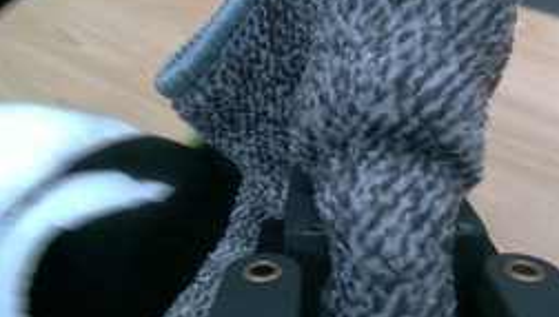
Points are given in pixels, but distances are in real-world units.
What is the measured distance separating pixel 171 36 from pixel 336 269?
0.391 metres

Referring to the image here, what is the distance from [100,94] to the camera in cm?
41.0

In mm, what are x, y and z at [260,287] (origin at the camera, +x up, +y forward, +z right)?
(-18, 69, -3)

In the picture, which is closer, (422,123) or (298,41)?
(422,123)

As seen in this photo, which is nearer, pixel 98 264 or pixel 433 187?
pixel 433 187

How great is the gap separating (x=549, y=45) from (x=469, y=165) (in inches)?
12.27

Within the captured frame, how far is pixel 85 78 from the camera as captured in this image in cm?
42.6

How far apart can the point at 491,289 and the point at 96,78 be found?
1.340 ft

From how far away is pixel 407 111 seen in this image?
72mm

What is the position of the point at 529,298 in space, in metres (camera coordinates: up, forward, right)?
(-0.019, 0.063, 0.035)

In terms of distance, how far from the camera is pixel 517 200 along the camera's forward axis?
0.888 feet

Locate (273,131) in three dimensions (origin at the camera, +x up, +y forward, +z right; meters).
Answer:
(0.006, 0.108, -0.001)

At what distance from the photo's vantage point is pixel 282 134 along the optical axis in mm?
107

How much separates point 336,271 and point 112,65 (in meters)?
0.397

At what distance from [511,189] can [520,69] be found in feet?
0.319

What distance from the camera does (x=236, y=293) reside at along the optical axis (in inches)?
2.67

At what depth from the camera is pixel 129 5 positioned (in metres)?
0.472

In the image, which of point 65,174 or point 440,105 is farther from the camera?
point 65,174

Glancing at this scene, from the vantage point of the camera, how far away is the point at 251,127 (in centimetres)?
11.1

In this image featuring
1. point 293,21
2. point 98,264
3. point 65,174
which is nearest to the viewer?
point 293,21

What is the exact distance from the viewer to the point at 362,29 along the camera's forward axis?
0.077 m

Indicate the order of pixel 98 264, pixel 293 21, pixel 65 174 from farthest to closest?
1. pixel 65 174
2. pixel 98 264
3. pixel 293 21
